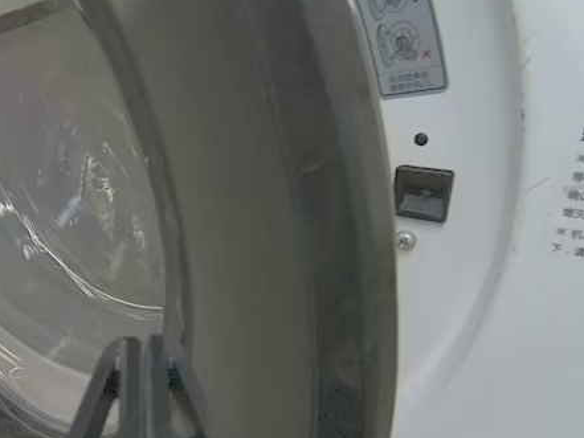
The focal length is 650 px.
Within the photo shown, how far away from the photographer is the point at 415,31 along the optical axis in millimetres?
279

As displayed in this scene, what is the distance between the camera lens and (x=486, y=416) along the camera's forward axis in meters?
0.322

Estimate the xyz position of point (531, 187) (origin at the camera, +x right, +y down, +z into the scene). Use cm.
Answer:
(8.9, -1.1, 28.3)

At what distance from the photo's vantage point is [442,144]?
293 millimetres

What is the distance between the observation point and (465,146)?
289 millimetres

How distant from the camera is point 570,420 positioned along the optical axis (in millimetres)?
298

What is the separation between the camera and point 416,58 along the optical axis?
0.927 feet

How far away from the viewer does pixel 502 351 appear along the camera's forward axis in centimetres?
31.1

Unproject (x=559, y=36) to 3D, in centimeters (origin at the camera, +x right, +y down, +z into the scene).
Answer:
(8.8, -6.1, 25.9)

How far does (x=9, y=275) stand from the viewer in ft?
1.477

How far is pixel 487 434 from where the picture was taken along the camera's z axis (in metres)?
0.322

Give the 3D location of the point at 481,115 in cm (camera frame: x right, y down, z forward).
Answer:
(7.0, -3.8, 28.2)
